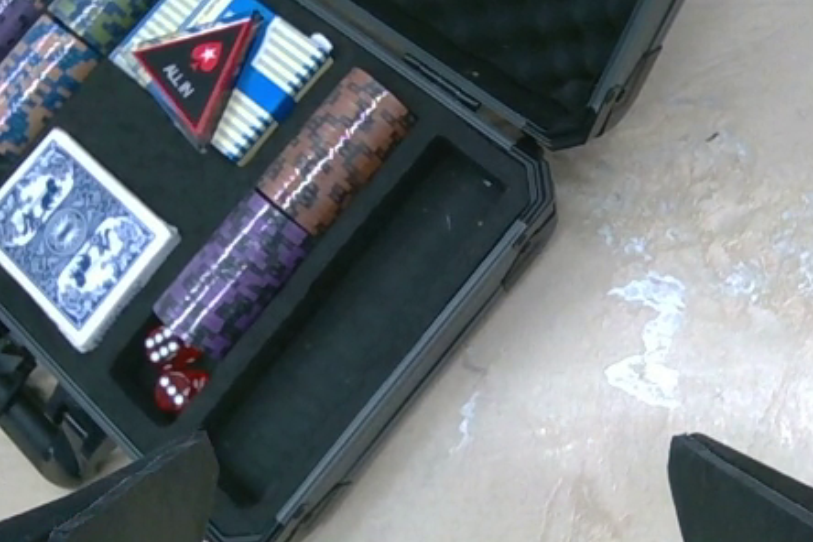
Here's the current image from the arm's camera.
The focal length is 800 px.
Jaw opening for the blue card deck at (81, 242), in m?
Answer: 0.065 meters
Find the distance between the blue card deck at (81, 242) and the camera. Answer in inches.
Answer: 14.2 inches
